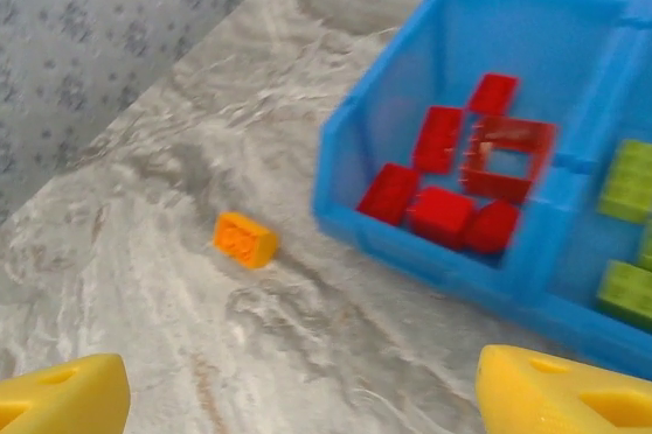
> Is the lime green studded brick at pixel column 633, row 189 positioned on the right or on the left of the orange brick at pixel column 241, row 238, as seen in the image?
Right
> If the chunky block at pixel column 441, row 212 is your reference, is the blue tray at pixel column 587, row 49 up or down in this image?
Up
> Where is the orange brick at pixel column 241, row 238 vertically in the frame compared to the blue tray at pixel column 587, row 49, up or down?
Down
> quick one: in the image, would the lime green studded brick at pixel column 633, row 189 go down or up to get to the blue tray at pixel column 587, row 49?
Up
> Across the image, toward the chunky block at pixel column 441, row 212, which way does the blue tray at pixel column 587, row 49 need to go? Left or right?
Left
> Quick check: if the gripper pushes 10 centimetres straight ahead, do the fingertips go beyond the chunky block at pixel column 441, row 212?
No
